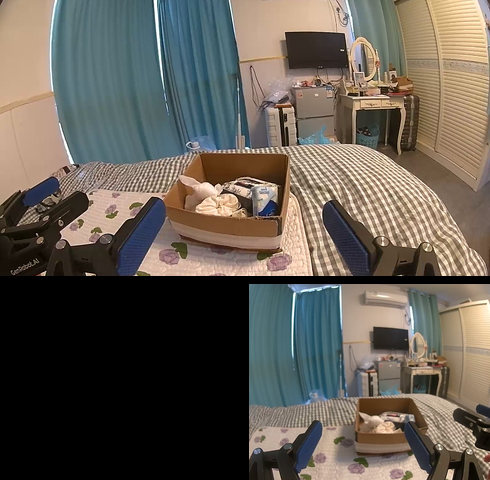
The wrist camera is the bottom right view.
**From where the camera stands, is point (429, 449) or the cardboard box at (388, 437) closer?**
It looks like point (429, 449) is nearer.

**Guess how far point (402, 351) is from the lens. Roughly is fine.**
The depth is 227cm.

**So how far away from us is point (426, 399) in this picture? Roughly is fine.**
That's 66cm.

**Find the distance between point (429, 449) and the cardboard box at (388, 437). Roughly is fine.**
I get 24cm.

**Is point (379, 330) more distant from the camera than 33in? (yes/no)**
Yes.

